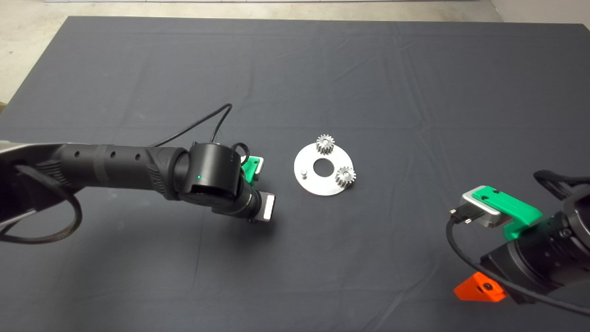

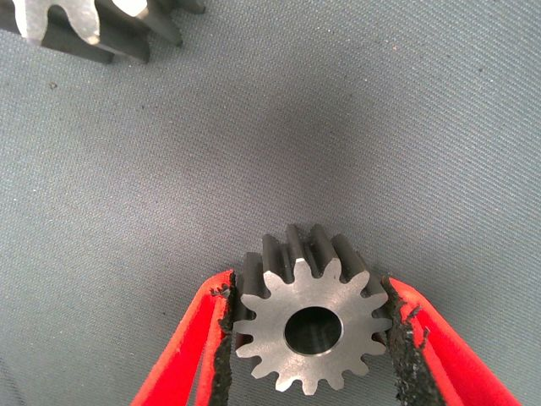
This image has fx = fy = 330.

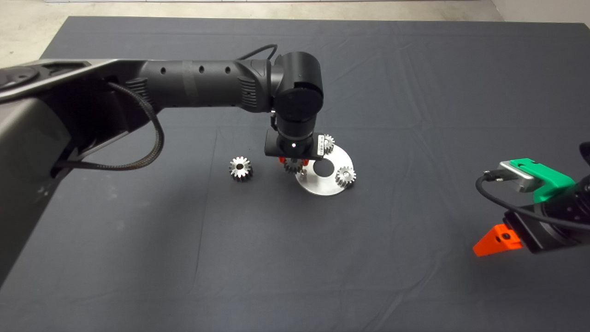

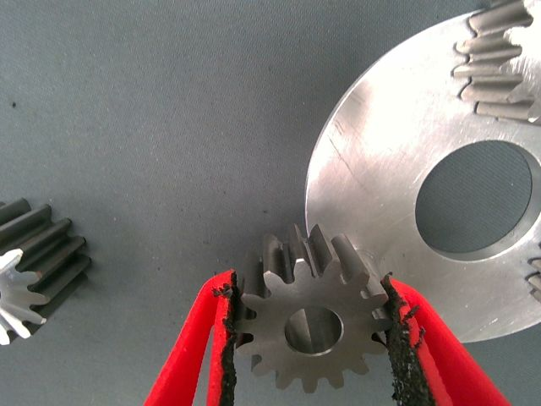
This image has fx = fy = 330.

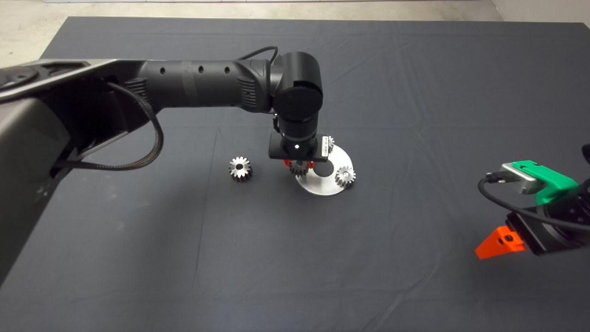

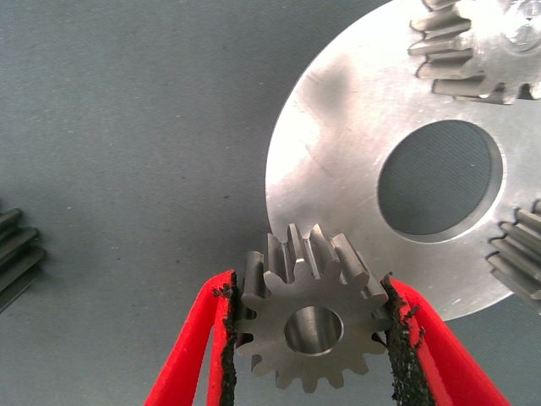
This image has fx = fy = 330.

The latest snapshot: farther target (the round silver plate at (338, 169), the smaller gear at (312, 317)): The round silver plate
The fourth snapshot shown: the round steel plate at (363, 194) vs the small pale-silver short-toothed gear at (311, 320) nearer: The small pale-silver short-toothed gear
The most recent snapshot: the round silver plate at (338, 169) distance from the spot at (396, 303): 6 centimeters
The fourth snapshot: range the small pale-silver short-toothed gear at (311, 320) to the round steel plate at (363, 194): 6 centimeters
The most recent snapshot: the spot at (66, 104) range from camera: 12 centimeters
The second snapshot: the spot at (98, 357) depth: 11 centimeters
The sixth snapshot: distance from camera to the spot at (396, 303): 8 centimeters
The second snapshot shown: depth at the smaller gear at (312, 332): 9 centimeters
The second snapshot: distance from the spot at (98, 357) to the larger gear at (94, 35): 10 centimeters
